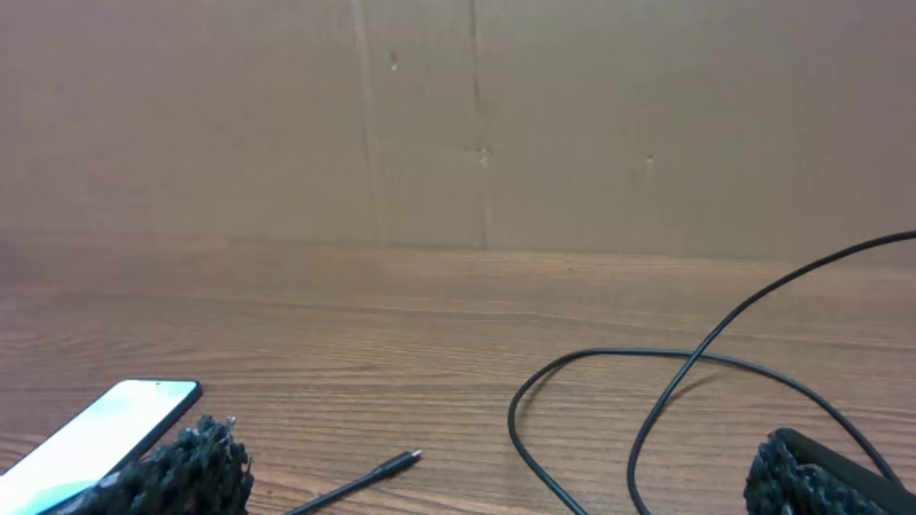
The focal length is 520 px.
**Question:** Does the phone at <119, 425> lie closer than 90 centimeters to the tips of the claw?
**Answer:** yes

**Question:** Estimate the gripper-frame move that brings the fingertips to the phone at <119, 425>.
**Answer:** left by 28.7 centimeters, down by 19.5 centimeters, forward by 22.0 centimeters

